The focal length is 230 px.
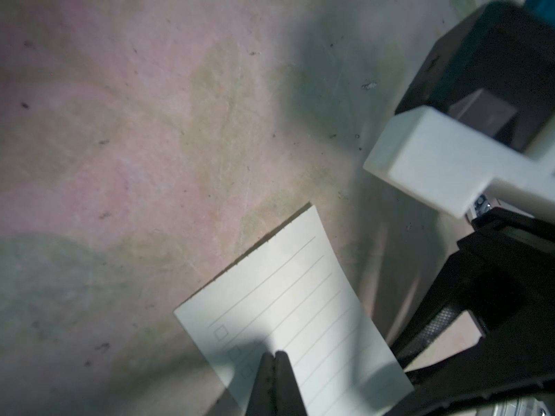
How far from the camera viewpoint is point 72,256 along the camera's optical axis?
6.5 cm

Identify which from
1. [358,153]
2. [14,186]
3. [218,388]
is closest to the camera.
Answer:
[14,186]

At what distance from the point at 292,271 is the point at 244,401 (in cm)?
5.0

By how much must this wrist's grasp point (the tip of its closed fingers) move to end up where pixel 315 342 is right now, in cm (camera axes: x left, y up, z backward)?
(-1.8, -0.1, -1.1)

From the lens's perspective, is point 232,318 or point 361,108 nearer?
point 232,318

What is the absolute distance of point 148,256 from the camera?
0.242ft

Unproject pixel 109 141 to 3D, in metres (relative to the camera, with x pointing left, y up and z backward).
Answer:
(0.050, 0.018, -0.070)

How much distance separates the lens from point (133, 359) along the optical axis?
0.230 ft

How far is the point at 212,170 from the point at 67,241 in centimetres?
4.6

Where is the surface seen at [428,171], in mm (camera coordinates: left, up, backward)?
(-41, 9, -65)

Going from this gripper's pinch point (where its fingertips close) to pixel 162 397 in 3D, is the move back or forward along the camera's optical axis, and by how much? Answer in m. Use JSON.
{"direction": "back", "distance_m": 0.019}

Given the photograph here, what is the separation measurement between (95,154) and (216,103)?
41 millimetres

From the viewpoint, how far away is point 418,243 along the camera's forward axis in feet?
0.461

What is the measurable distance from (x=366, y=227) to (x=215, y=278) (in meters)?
0.079

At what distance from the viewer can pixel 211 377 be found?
0.264 ft

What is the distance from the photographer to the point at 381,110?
0.128 metres

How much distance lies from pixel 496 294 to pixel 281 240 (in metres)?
0.105

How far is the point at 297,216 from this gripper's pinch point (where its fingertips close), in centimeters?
5.4

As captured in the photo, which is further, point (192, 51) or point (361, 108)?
point (361, 108)

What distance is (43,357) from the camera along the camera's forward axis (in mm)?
60

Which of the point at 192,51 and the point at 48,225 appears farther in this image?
the point at 192,51

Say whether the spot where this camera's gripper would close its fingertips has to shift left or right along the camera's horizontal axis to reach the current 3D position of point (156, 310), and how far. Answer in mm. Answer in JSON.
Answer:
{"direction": "left", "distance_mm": 38}

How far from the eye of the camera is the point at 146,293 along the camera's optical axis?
7.3 centimetres

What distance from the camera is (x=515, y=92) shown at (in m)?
0.063

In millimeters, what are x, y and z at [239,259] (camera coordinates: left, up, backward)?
(15, -19, -88)

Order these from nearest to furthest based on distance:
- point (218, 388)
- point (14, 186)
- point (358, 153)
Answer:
point (14, 186) → point (218, 388) → point (358, 153)
